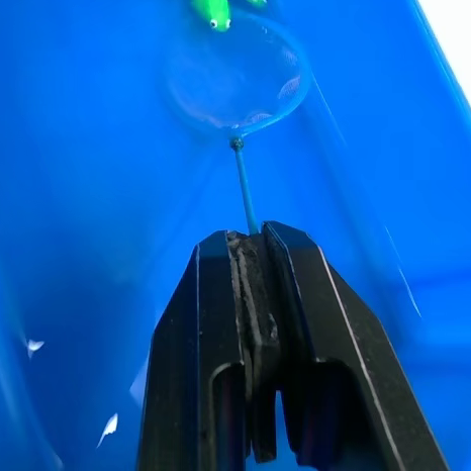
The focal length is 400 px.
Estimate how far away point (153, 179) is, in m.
0.149
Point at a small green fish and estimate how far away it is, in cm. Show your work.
Location: (217, 10)
Edge pixels: (194, 9), (228, 9)
Size in the image = 228 - 194 = 34 px
Real size ≈ 1.5 cm
Distance = focal length * real size / size in the image = 400 * 1.5 / 34 = 17.6 cm
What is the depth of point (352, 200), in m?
0.186
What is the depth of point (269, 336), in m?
0.062
